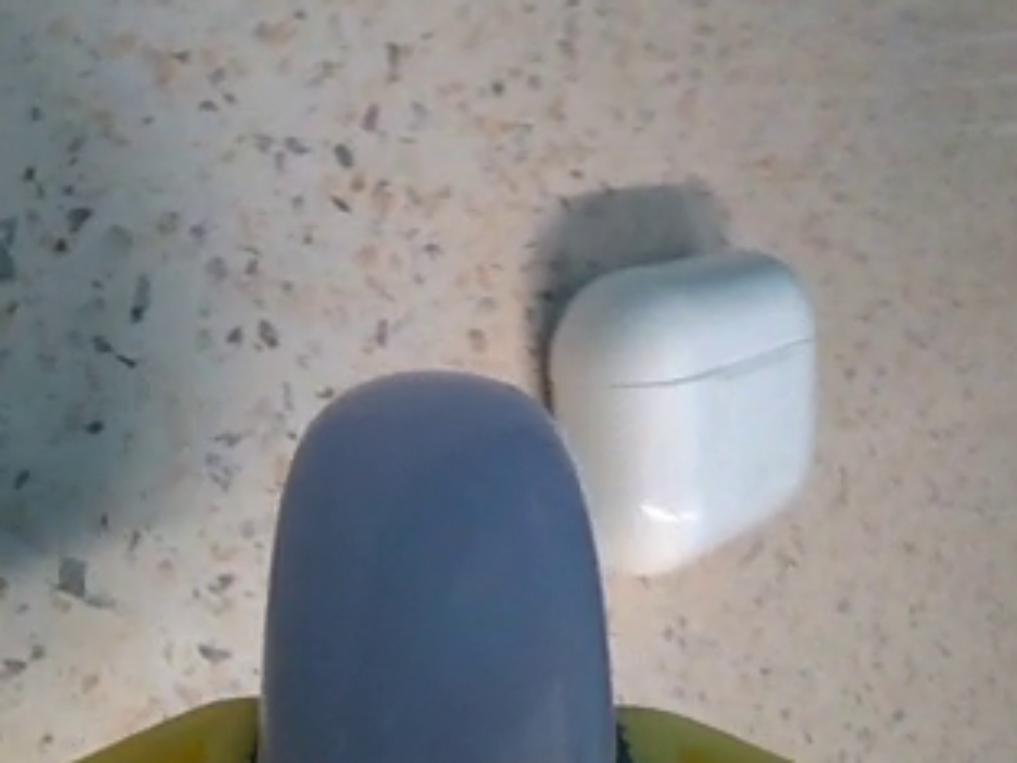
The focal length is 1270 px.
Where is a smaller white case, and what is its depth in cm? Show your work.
Location: (679, 363)
Opposite edges: (664, 265), (717, 544)
Span in the image = sqrt((717 - 664)^2 + (544 - 265)^2) = 284 px
Physical span: about 4.1 cm
Depth = focal length * physical span / span in the image = 1270 * 4.1 / 284 = 18.3 cm
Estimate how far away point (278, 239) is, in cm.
14.4
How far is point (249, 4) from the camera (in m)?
0.141
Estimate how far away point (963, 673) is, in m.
0.329
